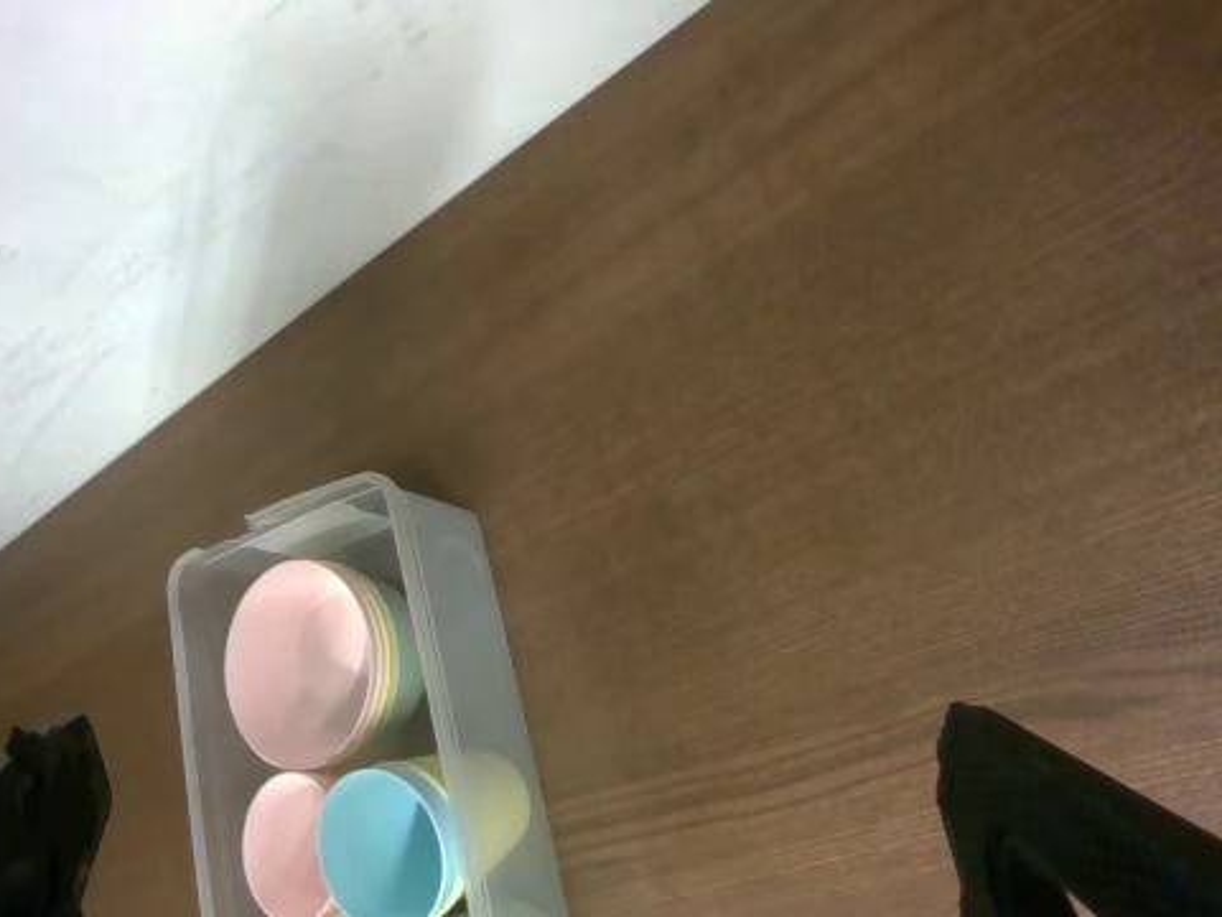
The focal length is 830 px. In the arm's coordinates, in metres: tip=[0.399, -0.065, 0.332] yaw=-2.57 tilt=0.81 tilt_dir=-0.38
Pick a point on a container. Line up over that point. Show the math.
Container: pixel (464, 640)
Going straight down, the gripper lands at: (892, 660)
Error right in the picture ~ -0.203 m
Error up in the picture ~ 0.007 m
Picture right, in the arm's axes = (cos(yaw), sin(yaw)) = (cos(-2.57), sin(-2.57)) = (-0.841, -0.541)
Picture up, in the arm's axes = (-sin(yaw), cos(yaw)) = (0.541, -0.841)
Move = error right * picture right + error up * picture up = -0.203 * (-0.841, -0.541) + 0.007 * (0.541, -0.841) = (0.175, 0.104) m
New position = tip + move = (0.399, -0.065) + (0.175, 0.104) = (0.574, 0.039) m
Distance to move = sqrt(0.175**2 + 0.104**2) = 0.204 m
Already lined up (within 0.02 m)? 0.204 >= 0.02, so no
